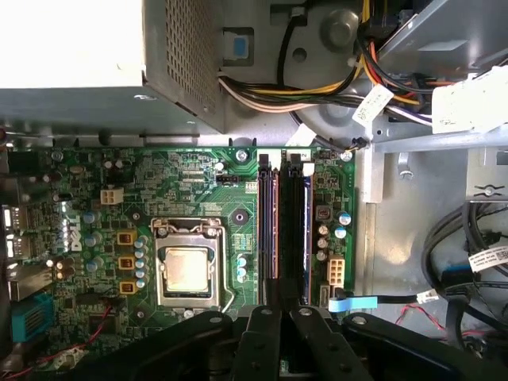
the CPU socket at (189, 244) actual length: 65 millimetres
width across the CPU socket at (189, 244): 46 millimetres
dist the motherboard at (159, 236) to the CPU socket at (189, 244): 23 millimetres
